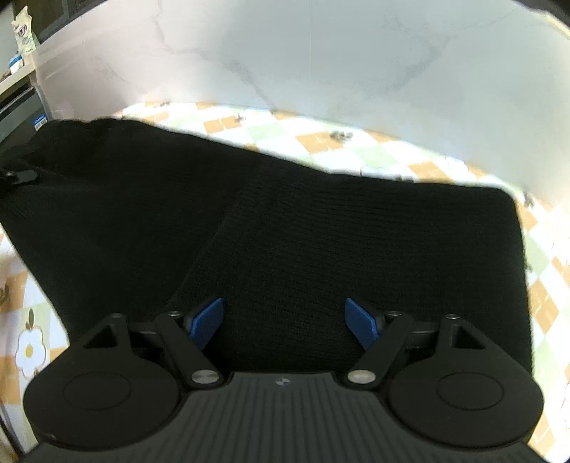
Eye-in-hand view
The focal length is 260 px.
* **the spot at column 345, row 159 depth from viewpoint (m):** 0.315
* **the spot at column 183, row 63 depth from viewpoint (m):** 0.379
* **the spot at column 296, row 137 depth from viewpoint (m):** 0.349
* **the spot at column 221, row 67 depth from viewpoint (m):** 0.367
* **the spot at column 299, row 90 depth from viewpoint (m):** 0.358
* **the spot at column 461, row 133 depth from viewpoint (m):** 0.295
